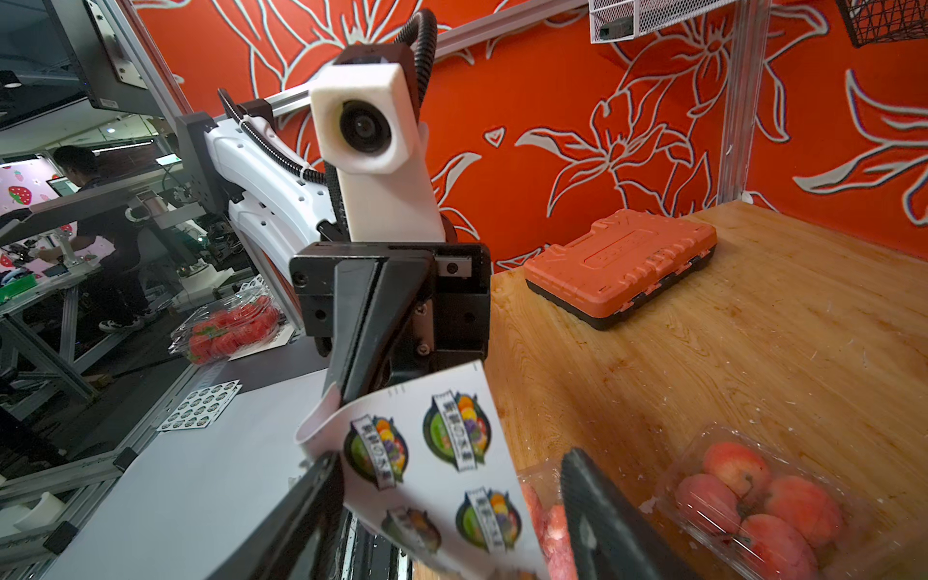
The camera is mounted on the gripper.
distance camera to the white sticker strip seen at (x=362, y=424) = 8.8 cm.
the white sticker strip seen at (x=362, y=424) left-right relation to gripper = Left.
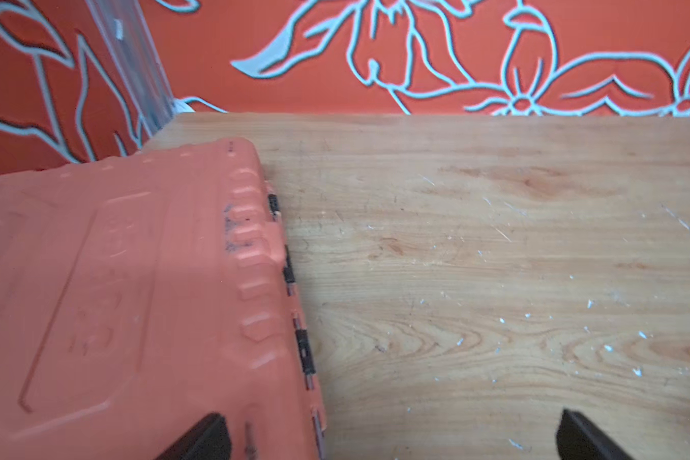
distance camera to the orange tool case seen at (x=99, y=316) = 15.7 cm.
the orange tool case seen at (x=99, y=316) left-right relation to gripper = Left.
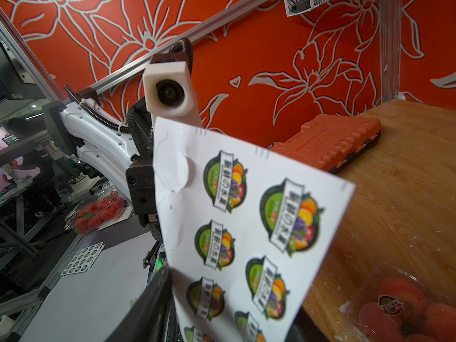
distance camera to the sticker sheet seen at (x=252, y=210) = 6.1 cm.
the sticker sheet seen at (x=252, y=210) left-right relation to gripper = Right.
